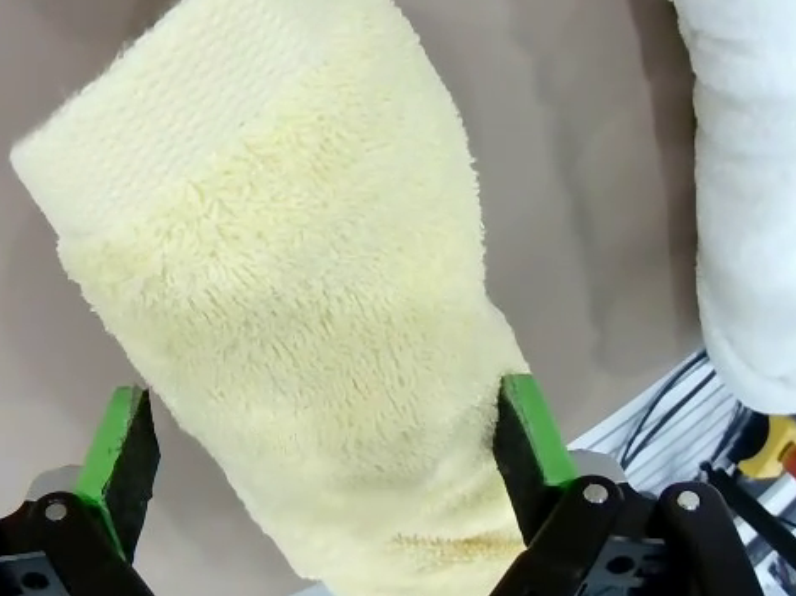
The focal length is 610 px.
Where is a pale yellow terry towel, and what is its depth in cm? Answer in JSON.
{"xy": [258, 198], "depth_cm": 10.4}
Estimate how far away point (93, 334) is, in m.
0.172
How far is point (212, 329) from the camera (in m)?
0.111
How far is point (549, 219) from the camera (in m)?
0.199
